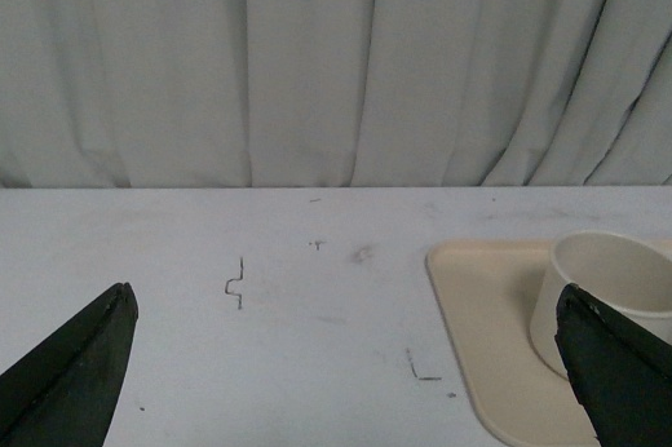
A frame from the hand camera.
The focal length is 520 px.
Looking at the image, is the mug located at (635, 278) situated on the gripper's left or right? For the mug located at (635, 278), it's right.
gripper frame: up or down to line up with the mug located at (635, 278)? It's down.
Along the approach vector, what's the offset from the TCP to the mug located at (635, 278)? 8.7 in.
